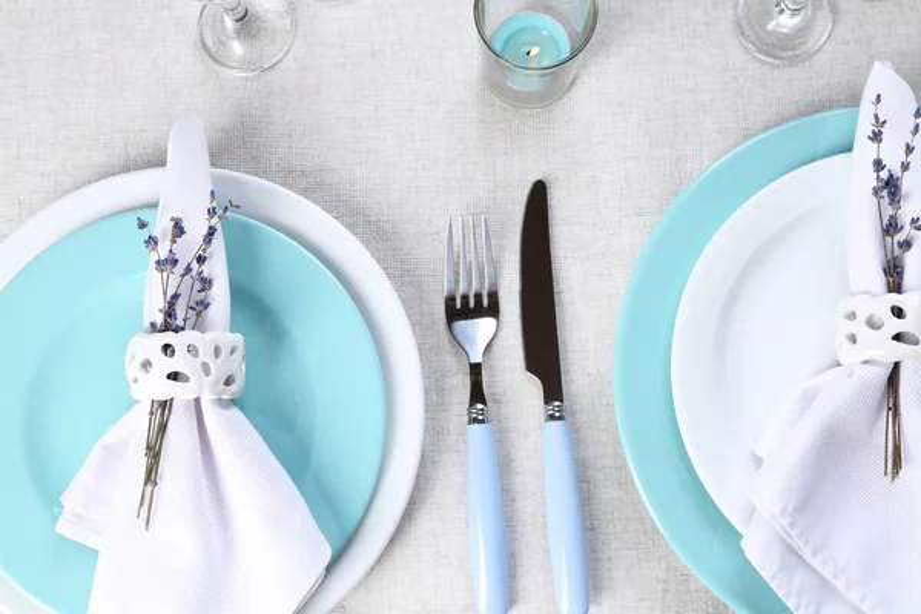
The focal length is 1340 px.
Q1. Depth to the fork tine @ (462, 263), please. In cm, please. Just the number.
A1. 71.2

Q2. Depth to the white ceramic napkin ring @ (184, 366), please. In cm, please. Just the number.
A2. 62.5

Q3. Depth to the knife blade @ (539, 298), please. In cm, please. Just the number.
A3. 71.3

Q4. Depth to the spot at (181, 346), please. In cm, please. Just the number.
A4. 62.5

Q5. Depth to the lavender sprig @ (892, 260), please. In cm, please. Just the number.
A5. 65.5

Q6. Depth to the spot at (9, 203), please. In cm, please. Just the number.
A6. 72.6

